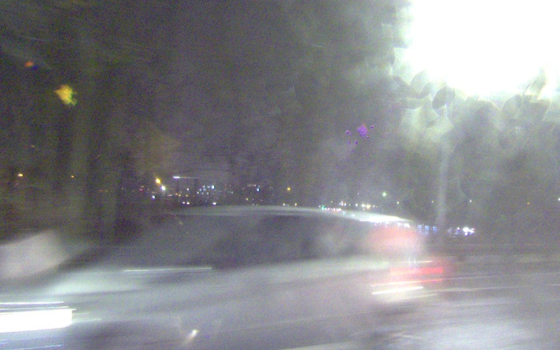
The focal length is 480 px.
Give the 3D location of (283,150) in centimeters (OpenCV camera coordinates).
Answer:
(14, -87, 1829)

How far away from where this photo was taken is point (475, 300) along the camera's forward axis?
28.4 ft

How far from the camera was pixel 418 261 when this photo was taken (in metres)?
4.96

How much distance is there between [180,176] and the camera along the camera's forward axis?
25296mm

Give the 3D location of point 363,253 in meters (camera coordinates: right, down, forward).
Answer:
(0.85, 0.77, 4.76)

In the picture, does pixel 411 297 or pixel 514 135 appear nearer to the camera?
pixel 411 297

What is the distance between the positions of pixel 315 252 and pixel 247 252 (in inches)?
34.8

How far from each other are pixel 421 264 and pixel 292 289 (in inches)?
61.0

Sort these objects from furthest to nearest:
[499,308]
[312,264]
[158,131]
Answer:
1. [158,131]
2. [499,308]
3. [312,264]

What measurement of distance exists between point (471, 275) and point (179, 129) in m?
20.2

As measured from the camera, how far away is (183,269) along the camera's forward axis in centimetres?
409

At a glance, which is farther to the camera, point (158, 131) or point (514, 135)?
point (514, 135)

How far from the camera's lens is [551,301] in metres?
8.77

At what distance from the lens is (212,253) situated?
4.19 metres

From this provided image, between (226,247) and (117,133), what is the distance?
34.4 ft

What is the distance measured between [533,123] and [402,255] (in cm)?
1741

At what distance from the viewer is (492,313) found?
7505mm

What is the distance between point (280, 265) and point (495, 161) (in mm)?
21446

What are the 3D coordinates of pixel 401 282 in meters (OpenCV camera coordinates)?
(1.26, 1.06, 4.81)

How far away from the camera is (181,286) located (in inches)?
159

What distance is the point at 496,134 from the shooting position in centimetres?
2227

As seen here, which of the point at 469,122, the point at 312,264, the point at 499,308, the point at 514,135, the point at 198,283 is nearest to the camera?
the point at 198,283

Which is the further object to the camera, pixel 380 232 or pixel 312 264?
pixel 380 232
